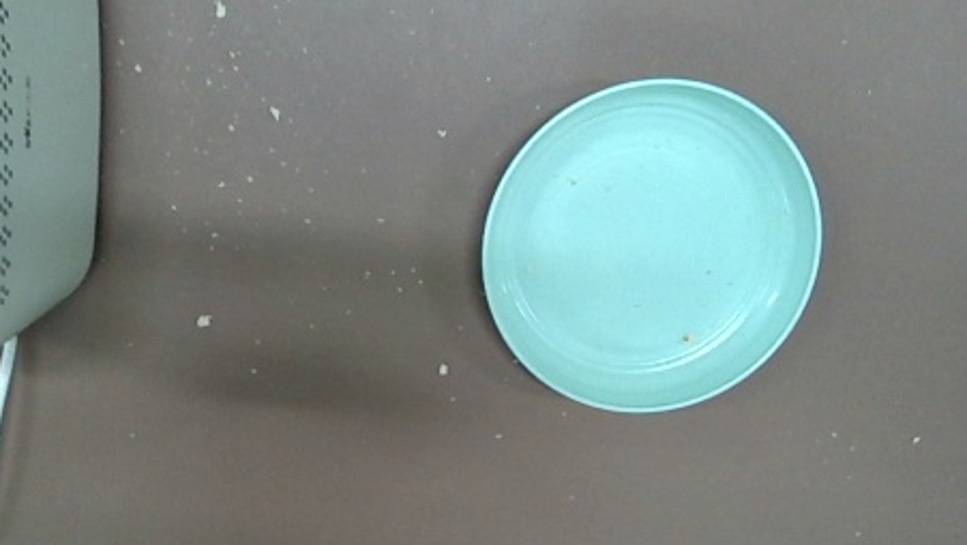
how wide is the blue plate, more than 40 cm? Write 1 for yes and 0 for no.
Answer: 0
